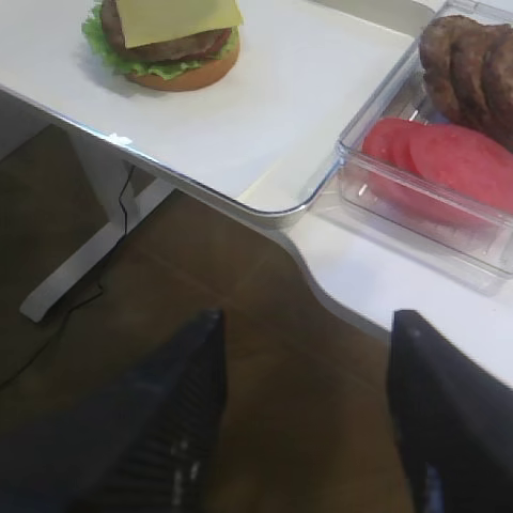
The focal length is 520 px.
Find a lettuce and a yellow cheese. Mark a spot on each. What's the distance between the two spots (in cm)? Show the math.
Lettuce: pixel (92, 29), depth: about 38.4 cm
Yellow cheese: pixel (150, 20), depth: about 36.8 cm
Gap in the image plane: about 4.7 cm
Depth gap = 38.4 - 36.8 = 1.6 cm
Total distance = sqrt(gap in the image plane^2 + depth gap^2) = sqrt(4.7^2 + 1.6^2) = 5.0 cm
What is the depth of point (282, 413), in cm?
102.1
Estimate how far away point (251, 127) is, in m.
0.374
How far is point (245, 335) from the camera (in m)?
1.112
